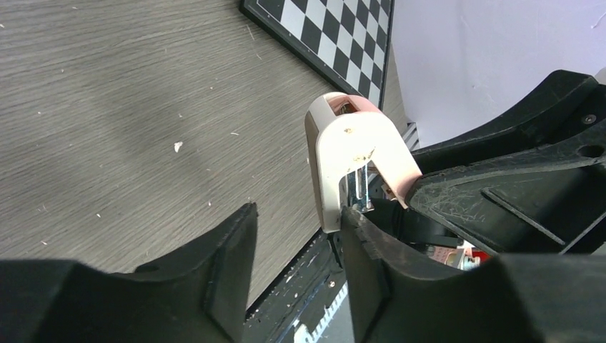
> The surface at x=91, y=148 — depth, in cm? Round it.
22
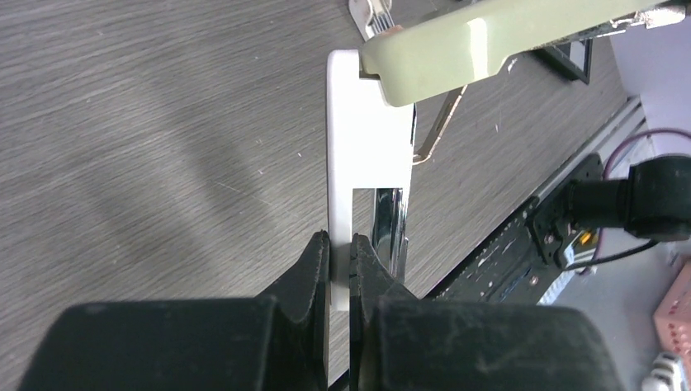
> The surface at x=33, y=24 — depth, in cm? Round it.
20
